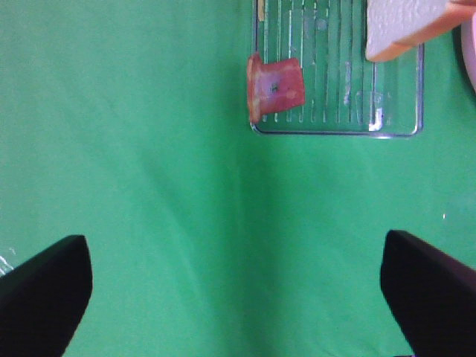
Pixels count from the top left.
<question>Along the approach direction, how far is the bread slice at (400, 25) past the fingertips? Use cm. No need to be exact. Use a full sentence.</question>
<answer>To be level with the bread slice at (400, 25), the gripper must still advance 19 centimetres.</answer>
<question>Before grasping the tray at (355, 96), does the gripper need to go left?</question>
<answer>no</answer>
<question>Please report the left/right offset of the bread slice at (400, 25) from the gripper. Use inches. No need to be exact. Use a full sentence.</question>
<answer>The lateral shift required before the jaws line up with the bread slice at (400, 25) is 5 inches to the right.</answer>
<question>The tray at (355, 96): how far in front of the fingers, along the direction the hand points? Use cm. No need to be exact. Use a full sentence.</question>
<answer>The approach-axis offset between the TCP and the tray at (355, 96) is 23 centimetres.</answer>
